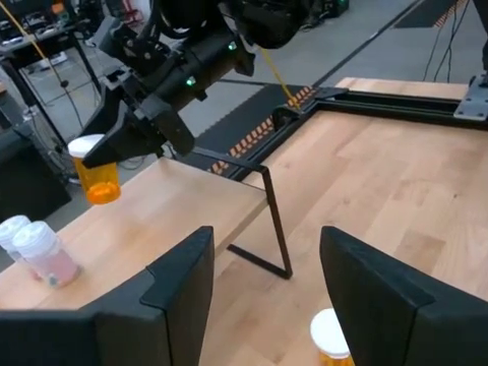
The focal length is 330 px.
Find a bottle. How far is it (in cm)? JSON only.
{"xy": [38, 242], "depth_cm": 28.9}
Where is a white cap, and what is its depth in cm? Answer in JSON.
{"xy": [326, 334], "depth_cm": 30.1}
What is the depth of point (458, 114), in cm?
60.3
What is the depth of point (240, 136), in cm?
248.8
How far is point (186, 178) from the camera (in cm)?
41.6
